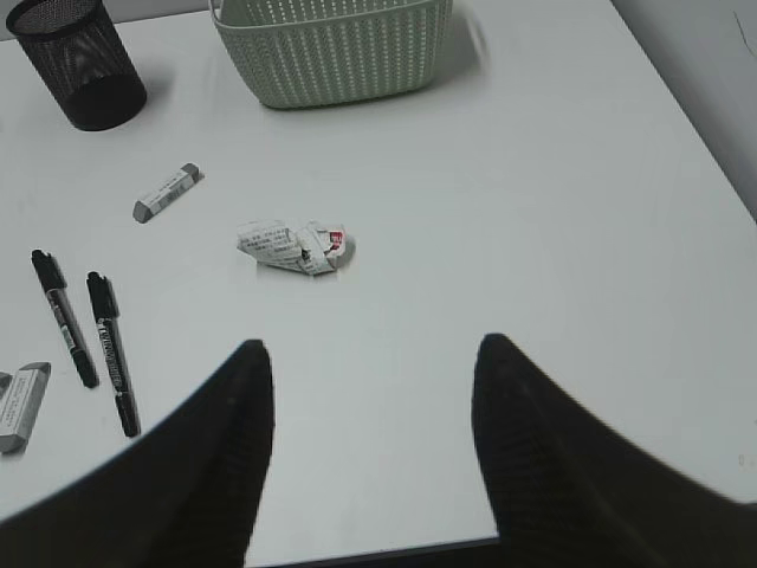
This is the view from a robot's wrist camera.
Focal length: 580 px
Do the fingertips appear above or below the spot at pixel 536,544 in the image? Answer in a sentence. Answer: The fingertips appear above the spot at pixel 536,544 in the image.
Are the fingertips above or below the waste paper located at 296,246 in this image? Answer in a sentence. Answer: The fingertips appear below the waste paper located at 296,246 in the image.
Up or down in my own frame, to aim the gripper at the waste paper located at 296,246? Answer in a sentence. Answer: In the gripper frame, the vertical direction toward the waste paper located at 296,246 is down.
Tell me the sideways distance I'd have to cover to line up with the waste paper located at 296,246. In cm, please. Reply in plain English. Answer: 5.0 cm to the left to line up with the waste paper located at 296,246.
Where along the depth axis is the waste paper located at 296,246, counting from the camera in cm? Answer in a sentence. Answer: It's about 40.1 cm away.
